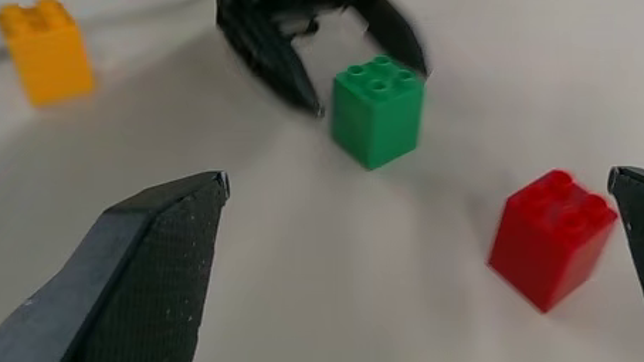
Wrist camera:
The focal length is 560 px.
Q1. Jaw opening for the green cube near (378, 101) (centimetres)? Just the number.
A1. 4.1

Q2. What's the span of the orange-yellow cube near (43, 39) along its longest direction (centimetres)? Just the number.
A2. 4.5

